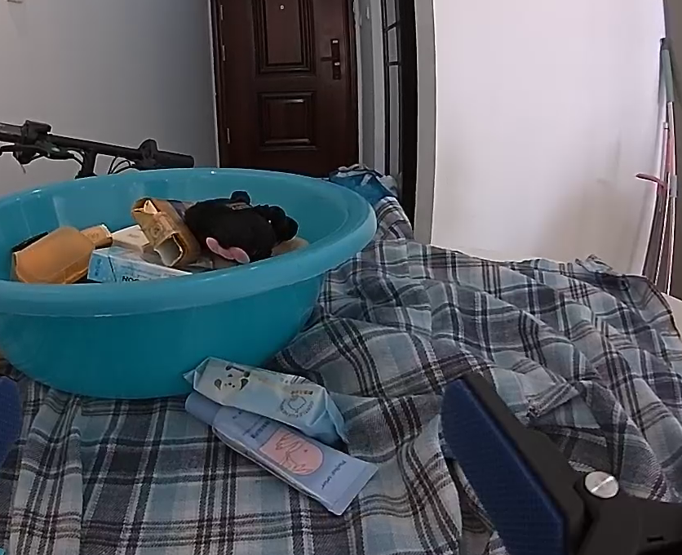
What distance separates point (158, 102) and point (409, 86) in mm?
1381

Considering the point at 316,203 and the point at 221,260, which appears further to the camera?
the point at 316,203

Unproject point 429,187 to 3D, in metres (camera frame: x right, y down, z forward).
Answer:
(0.311, -0.301, 1.696)

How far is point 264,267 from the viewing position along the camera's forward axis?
0.24 metres

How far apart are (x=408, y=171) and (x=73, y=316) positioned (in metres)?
2.57

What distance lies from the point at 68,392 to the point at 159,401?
0.06 m

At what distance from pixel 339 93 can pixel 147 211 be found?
13.024ft

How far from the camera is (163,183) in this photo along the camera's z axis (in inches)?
19.44

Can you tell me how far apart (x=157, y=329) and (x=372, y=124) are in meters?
3.45

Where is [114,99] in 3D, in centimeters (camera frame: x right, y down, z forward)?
(-96.6, -77.4, 192.5)

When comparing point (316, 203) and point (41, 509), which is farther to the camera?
point (316, 203)

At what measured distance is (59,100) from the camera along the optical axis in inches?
57.15

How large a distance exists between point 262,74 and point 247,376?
4114mm

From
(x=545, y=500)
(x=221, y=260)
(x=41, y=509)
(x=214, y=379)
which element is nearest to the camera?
(x=545, y=500)

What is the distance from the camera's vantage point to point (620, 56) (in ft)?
4.76

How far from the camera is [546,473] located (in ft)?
0.26

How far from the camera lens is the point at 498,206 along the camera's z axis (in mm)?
1655

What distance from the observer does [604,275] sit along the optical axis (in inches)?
18.41

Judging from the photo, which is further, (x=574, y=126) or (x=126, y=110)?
(x=126, y=110)

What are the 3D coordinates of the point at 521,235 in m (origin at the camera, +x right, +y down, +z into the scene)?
(0.647, -0.134, 1.699)

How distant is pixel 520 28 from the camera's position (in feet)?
4.67

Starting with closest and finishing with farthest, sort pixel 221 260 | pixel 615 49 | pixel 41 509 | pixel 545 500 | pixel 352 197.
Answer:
1. pixel 545 500
2. pixel 41 509
3. pixel 221 260
4. pixel 352 197
5. pixel 615 49

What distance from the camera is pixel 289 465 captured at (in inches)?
9.51
